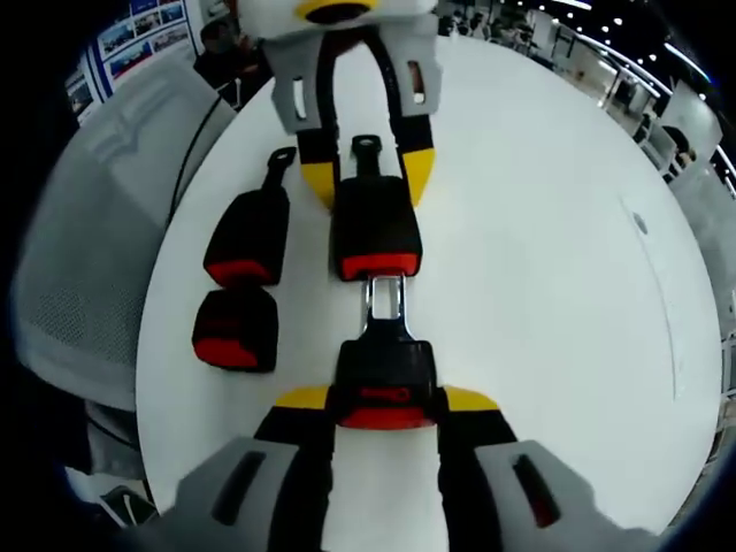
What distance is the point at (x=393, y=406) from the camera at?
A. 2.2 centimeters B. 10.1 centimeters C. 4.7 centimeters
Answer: B.
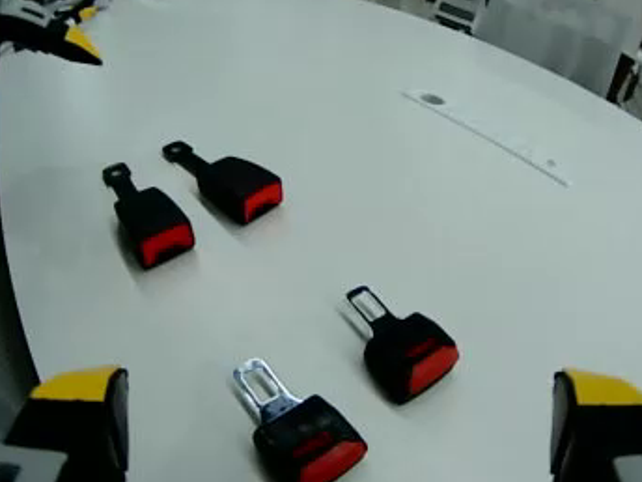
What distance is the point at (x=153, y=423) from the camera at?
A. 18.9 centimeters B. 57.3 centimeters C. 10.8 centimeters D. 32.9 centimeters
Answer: A.
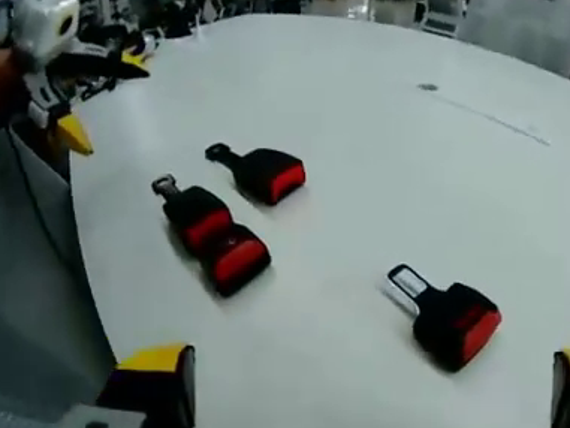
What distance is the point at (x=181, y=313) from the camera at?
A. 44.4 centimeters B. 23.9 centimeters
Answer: B.
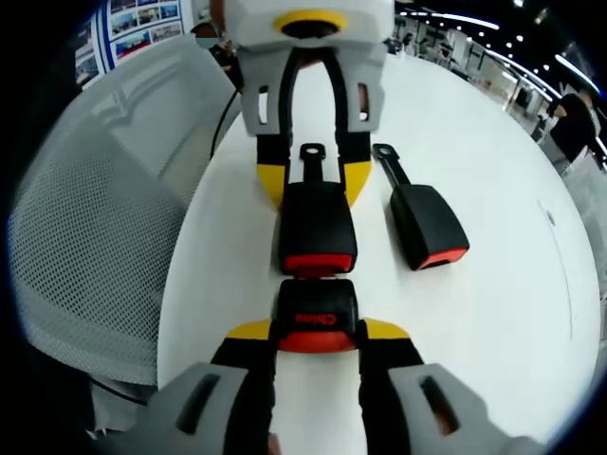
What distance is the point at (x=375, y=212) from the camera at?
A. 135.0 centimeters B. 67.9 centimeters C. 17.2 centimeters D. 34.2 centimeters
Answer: C.
